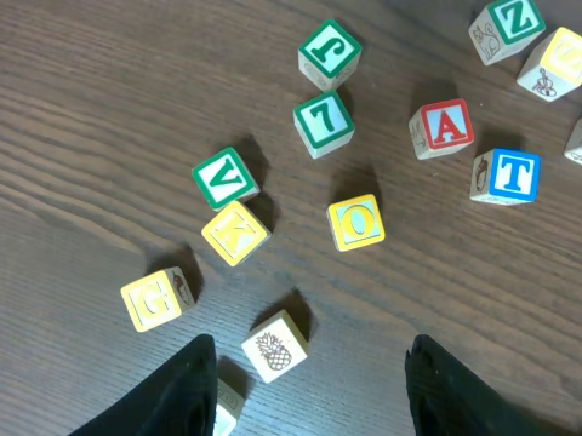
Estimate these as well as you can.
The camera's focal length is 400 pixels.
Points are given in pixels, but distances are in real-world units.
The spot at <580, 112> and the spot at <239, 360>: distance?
It comes to 29.5 cm.
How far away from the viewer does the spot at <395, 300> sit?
I'd say 26.7 cm.
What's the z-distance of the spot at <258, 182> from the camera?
27.5 cm from the camera.
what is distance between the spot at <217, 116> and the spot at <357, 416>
Best guess: 22.7 cm.
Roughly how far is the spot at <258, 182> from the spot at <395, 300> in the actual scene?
Estimated: 12.5 cm.
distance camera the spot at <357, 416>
Maybe 26.4 cm.
